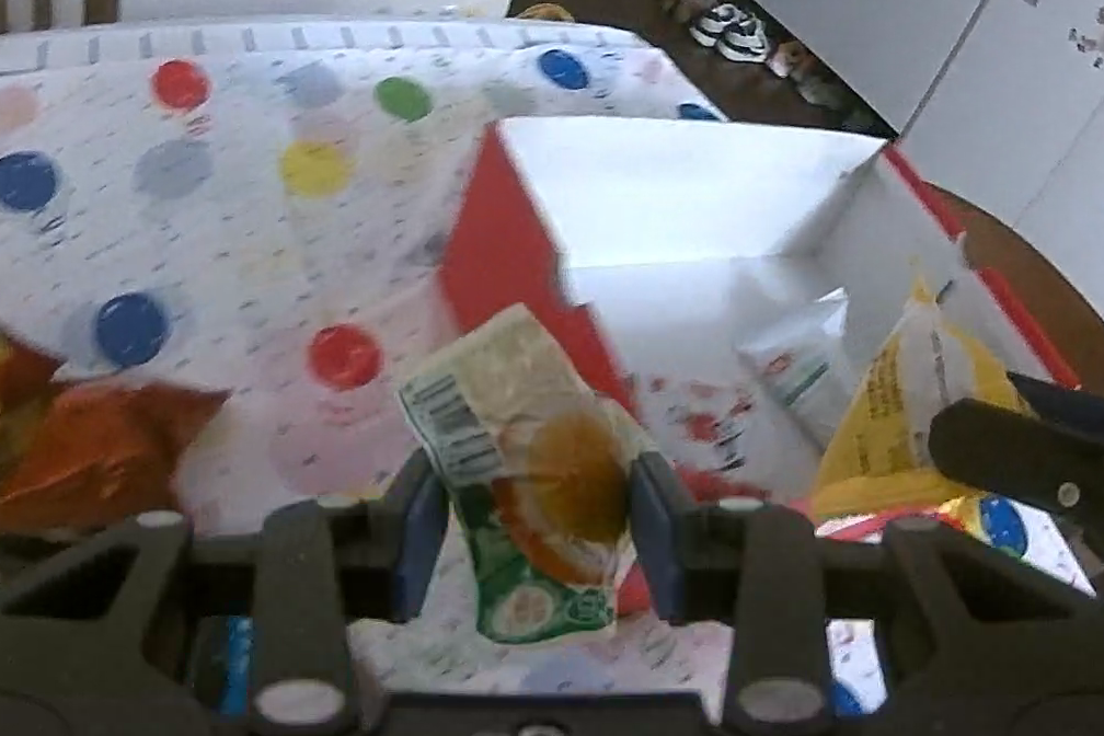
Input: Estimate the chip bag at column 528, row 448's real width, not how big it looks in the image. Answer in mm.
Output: approximately 38 mm
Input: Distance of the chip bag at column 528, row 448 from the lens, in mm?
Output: approximately 145 mm
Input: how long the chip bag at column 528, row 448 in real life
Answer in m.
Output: approximately 0.063 m
